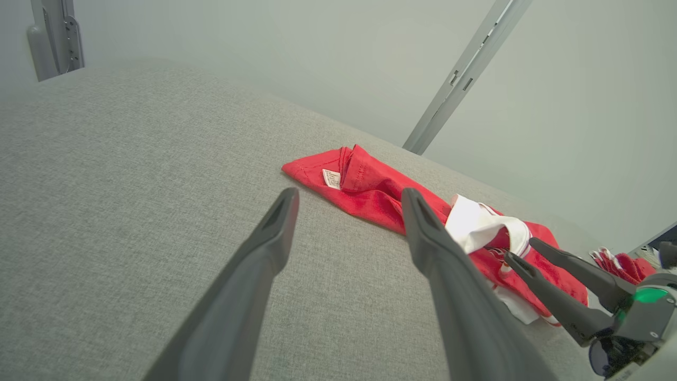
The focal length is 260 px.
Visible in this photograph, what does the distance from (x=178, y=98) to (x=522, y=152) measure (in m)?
0.918

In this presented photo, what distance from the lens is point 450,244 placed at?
0.074m

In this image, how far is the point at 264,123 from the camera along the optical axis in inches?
13.61

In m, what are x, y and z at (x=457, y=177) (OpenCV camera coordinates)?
(0.226, -0.011, 0.486)

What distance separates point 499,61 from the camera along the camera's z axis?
655 mm

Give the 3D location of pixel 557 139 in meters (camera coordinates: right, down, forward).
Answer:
(0.669, -0.133, 0.766)

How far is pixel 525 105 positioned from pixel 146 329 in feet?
2.983

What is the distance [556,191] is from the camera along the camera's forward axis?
2.892 ft

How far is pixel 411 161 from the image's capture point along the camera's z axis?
1.476 ft

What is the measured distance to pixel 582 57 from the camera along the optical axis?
0.632 metres

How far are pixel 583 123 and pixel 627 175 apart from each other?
0.303 m

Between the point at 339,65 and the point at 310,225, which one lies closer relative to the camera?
the point at 310,225

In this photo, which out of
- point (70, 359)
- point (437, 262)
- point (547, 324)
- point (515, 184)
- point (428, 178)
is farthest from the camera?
point (515, 184)

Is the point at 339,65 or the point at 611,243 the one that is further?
the point at 611,243

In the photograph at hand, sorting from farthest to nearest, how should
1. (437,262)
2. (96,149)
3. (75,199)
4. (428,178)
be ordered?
(428,178) → (96,149) → (75,199) → (437,262)

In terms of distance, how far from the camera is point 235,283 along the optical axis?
0.215 feet

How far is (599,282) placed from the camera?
20.8cm

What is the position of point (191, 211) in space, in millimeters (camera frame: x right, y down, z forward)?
(-119, 23, 208)

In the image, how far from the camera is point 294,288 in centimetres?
19.7

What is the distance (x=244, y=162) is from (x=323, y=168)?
0.087m

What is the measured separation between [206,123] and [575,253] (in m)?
0.617

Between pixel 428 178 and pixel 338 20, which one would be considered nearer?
pixel 428 178

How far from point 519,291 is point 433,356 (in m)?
0.114
